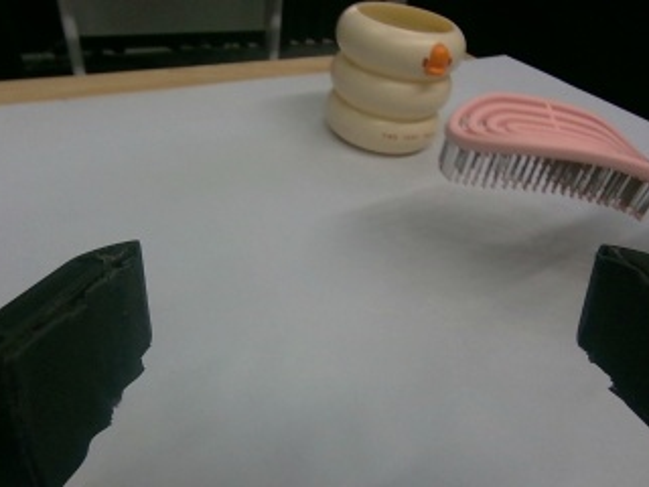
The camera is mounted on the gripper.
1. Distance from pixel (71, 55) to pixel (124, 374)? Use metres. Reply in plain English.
Measured in 3D, the distance from pixel (124, 374) to pixel (71, 55) is 1.741 metres.
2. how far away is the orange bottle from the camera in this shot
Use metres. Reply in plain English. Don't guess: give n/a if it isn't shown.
n/a
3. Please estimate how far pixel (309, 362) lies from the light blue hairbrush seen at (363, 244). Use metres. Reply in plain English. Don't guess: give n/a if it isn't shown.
n/a
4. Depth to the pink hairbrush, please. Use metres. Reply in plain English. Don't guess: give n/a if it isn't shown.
From the lens, the pink hairbrush is about 0.218 metres away.
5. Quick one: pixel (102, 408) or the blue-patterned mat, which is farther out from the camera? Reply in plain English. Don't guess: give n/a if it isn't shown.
n/a
